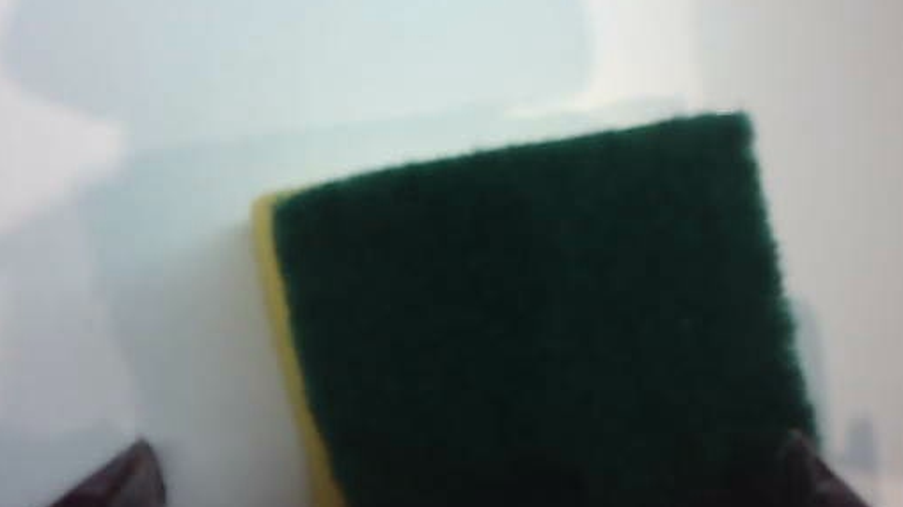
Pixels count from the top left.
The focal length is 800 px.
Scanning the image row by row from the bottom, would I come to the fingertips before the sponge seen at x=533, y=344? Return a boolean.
True.
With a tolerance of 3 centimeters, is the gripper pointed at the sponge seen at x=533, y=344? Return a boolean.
True
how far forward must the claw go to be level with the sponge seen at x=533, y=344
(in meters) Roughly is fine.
0.01 meters.
